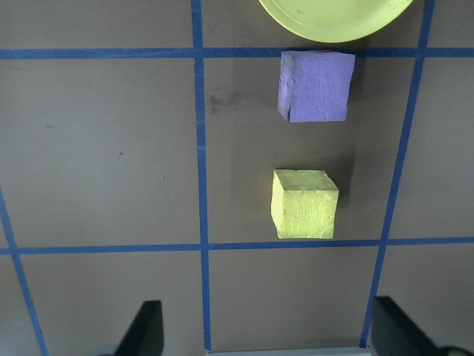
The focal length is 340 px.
**Is the purple block at pixel (315, 79) less wide than 20 cm? (Y/N)**
Y

**What displacement of the purple block at pixel (315, 79), in camera-frame left/right, up/down and forward/back, would make it coincide with the plate at pixel (331, 21)?**
Right 2.3 cm, then up 6.7 cm, then forward 3.0 cm

